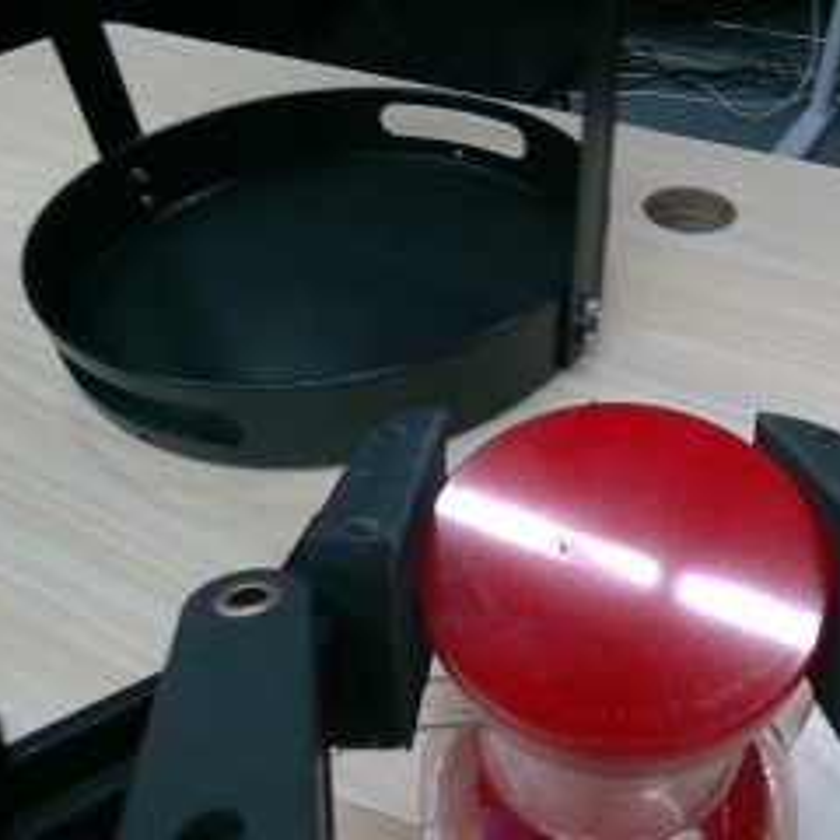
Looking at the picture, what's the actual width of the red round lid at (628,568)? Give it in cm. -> 4.1 cm
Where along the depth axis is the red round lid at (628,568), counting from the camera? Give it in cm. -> 7.8 cm
